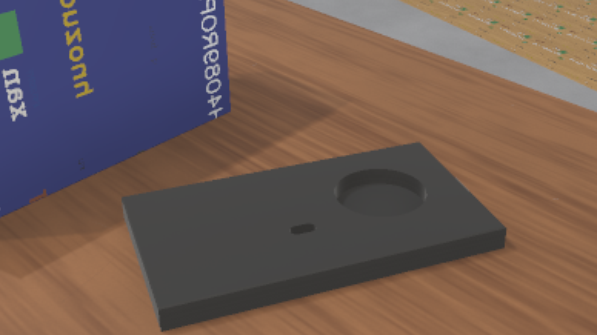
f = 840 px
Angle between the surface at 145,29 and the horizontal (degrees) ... 90
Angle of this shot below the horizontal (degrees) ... 30
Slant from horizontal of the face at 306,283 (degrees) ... 89
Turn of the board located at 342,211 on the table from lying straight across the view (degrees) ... 19
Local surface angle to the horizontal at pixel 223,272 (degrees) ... 0
